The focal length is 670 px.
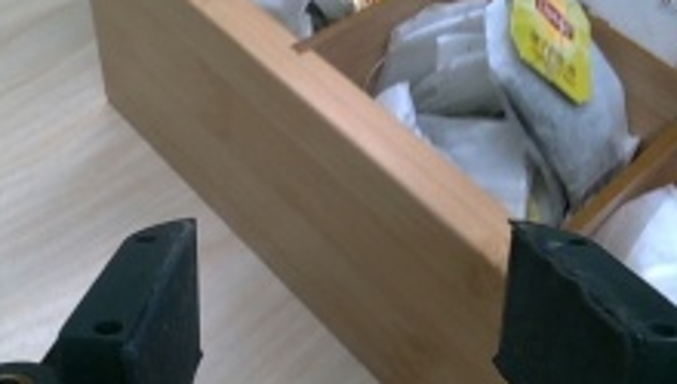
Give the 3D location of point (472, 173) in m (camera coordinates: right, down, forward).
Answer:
(0.032, -0.004, 0.164)

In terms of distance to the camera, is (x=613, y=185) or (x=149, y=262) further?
(x=613, y=185)

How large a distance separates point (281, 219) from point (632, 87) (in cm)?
9.7

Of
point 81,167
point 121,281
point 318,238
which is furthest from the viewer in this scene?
point 81,167

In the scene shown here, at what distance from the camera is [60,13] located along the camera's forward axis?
0.263 m

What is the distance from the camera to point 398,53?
0.581 feet

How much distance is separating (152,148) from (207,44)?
7.2 centimetres

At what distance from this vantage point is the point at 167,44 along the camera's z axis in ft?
0.595

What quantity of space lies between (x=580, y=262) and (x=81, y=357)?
63mm

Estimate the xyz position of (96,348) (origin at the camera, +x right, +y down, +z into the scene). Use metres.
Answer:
(-0.026, 0.017, 0.069)

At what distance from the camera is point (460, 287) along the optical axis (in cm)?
13.9

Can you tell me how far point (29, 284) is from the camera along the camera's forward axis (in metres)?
0.189

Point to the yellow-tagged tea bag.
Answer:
(555, 47)

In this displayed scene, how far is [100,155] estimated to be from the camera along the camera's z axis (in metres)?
0.222

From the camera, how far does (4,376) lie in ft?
0.219

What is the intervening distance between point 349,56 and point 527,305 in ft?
0.299

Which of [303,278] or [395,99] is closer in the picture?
[395,99]

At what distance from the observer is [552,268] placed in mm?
89
